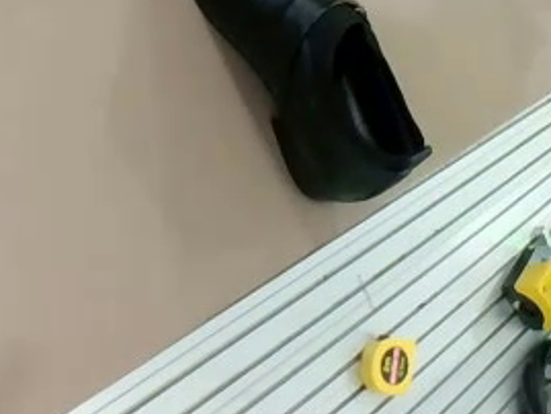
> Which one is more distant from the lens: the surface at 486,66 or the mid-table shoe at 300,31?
the surface at 486,66
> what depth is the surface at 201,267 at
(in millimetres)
about 498 millimetres
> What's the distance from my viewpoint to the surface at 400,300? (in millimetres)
about 786 millimetres
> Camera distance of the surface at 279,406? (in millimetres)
about 687 millimetres
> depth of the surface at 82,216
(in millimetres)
about 454 millimetres
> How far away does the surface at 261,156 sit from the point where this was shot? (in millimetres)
about 533 millimetres
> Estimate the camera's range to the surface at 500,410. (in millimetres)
about 862 millimetres
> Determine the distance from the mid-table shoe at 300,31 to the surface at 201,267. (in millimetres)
about 167 millimetres
